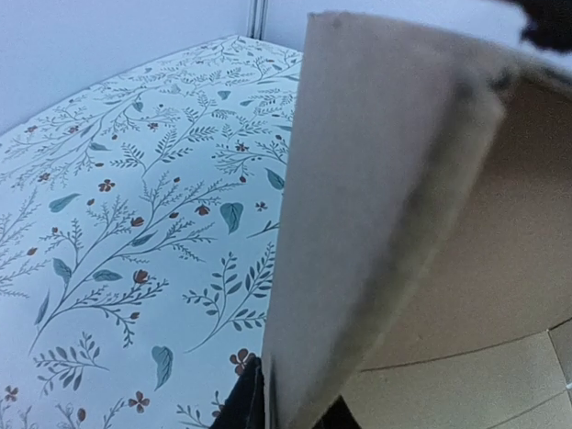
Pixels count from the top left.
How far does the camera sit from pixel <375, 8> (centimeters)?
51.5 centimeters
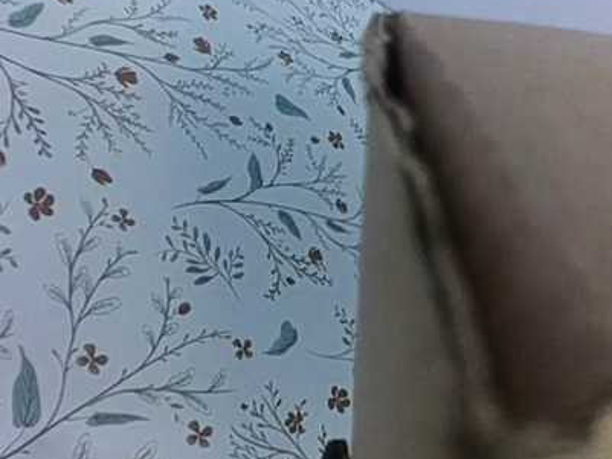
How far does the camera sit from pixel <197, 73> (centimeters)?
34.0 centimeters
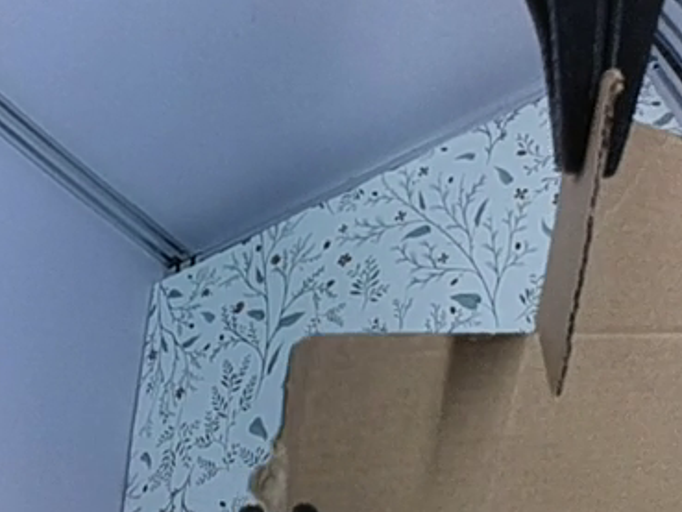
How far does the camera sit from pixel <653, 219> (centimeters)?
16.7 centimeters
